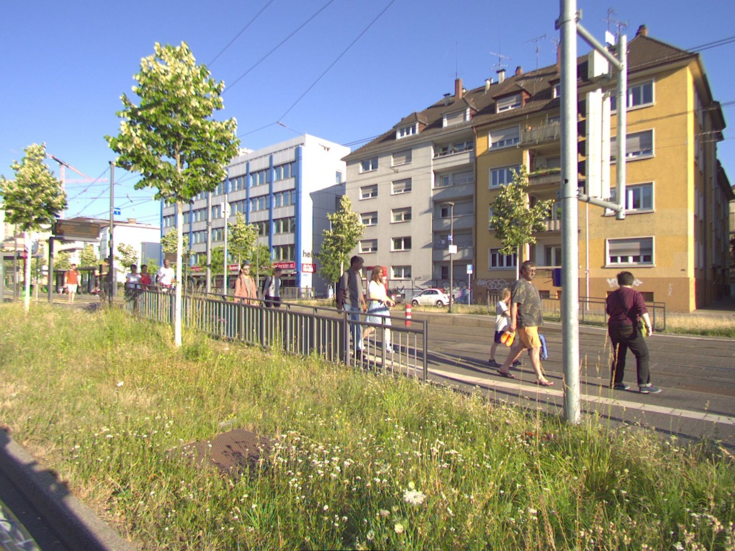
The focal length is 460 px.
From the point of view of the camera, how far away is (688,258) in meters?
28.1

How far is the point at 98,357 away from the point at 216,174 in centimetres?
379

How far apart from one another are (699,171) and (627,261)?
897 cm

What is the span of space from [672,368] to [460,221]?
33.7 m

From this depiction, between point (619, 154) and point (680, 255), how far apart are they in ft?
89.2

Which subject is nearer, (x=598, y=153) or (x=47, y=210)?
(x=598, y=153)

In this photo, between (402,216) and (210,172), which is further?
(402,216)

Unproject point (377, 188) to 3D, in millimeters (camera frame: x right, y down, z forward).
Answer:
(1001, -8562, 46714)

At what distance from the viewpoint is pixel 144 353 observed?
795 centimetres

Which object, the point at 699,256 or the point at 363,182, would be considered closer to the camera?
the point at 699,256

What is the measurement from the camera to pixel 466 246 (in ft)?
137

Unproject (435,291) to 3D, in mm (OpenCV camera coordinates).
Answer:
(5400, 1214, 36613)

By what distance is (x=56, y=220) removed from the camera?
17.5 metres

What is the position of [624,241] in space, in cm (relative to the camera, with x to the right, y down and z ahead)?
(1659, -216, 3035)

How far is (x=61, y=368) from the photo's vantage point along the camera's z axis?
709cm

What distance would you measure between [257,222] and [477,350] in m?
53.0

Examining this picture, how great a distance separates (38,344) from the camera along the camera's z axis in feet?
29.5

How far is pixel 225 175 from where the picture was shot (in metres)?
8.05

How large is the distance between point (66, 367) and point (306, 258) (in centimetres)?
4837

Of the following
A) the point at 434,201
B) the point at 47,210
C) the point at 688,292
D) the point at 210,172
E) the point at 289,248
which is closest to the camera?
the point at 210,172

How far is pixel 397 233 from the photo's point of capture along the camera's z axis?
45060mm

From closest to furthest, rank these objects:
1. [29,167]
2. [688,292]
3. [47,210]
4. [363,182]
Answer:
[29,167]
[47,210]
[688,292]
[363,182]

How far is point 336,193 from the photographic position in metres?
59.4
